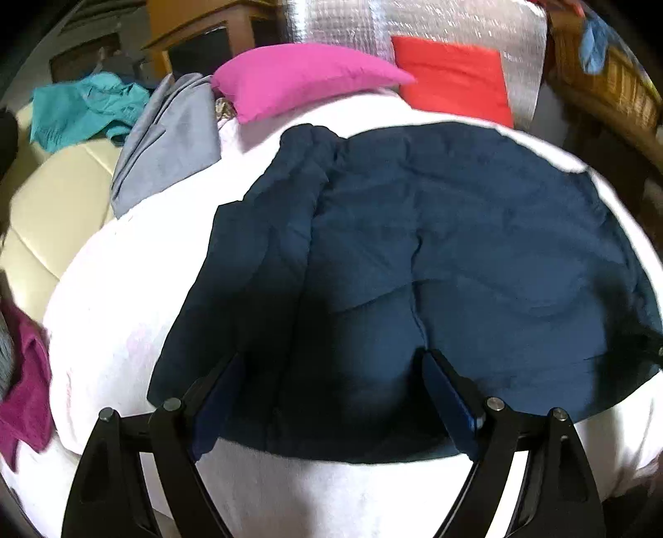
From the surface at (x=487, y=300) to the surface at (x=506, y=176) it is 14 centimetres.
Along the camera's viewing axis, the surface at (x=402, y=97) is 61 centimetres out.
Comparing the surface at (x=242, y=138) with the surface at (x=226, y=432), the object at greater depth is the surface at (x=242, y=138).
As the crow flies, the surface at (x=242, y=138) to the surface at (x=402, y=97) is 50 centimetres.
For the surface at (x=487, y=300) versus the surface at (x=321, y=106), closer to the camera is the surface at (x=487, y=300).
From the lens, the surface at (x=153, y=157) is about 39 centimetres away.
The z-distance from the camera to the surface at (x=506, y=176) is 18 centimetres.
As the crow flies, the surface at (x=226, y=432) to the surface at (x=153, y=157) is 54 centimetres.
